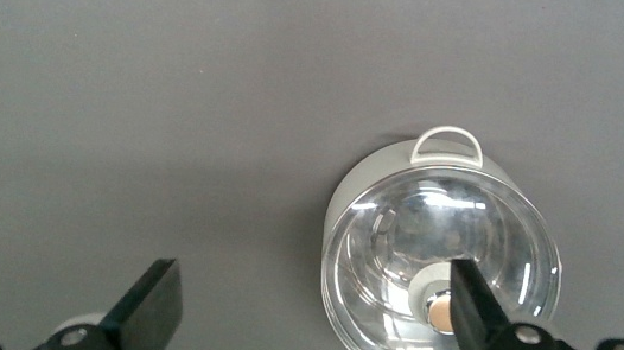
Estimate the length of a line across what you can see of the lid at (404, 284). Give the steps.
Physical size: about 23.2 cm
Edges: (334, 328), (533, 206)
Size in the image = sqrt((533 - 334)^2 + (328 - 206)^2) = 233 px
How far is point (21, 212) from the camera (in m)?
0.606
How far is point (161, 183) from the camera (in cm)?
59.4
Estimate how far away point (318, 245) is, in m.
0.601
